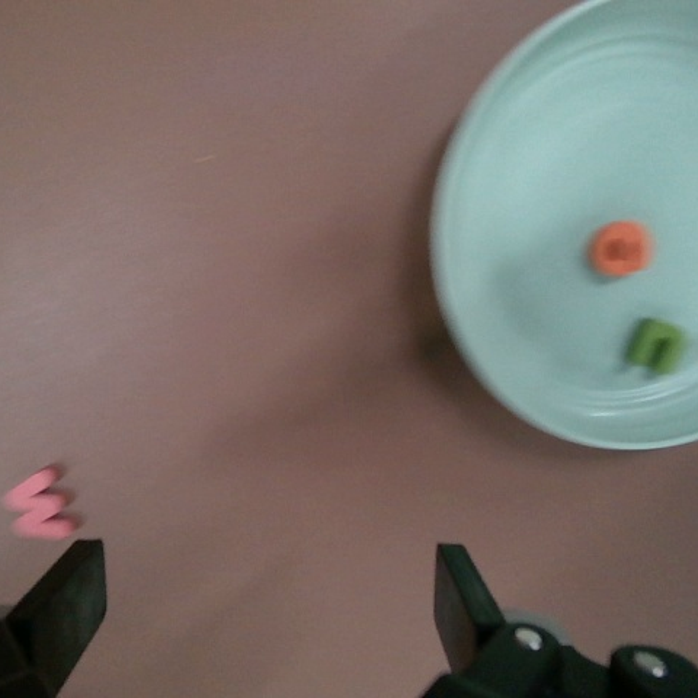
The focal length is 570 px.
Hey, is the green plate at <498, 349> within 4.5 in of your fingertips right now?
No

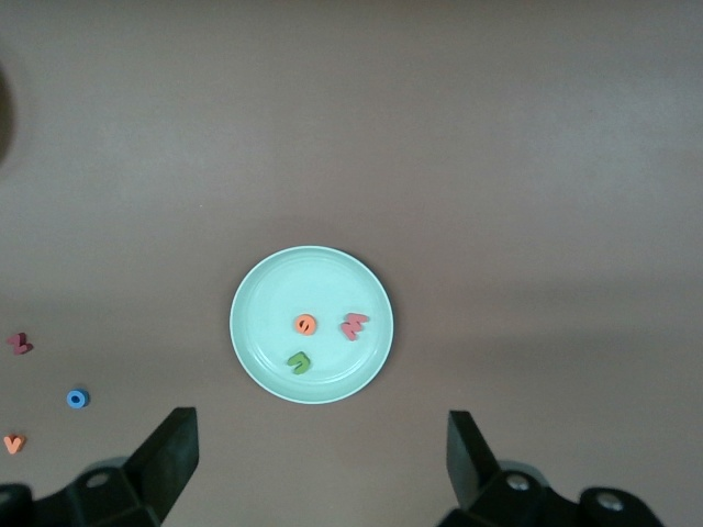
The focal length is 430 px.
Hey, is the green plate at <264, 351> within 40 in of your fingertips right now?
Yes

